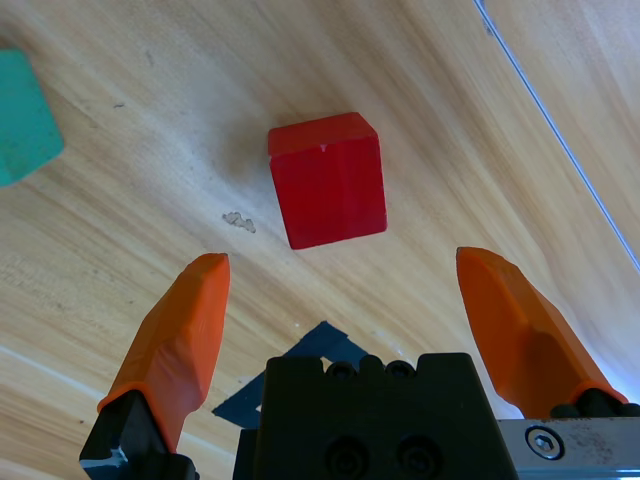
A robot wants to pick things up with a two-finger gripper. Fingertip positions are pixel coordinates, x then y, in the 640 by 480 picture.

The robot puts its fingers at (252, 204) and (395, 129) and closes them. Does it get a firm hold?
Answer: Yes

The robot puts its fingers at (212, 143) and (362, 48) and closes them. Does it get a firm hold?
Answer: No

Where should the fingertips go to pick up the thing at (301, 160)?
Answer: [[252, 184], [392, 155]]

